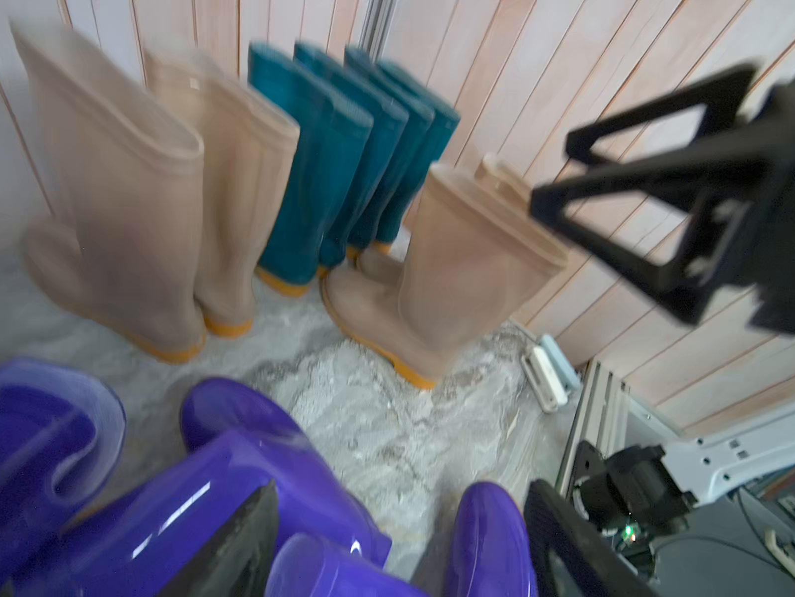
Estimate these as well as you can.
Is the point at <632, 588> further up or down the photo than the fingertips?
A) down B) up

A

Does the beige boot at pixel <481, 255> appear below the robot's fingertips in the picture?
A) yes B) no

B

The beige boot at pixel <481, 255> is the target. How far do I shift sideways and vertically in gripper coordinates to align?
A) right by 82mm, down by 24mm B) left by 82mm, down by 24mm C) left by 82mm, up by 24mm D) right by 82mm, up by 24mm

A

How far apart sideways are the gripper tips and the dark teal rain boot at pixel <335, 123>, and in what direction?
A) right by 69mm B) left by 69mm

B

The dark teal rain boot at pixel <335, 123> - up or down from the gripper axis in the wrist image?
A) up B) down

A

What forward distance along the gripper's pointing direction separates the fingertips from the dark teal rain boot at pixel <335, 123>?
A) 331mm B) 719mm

A

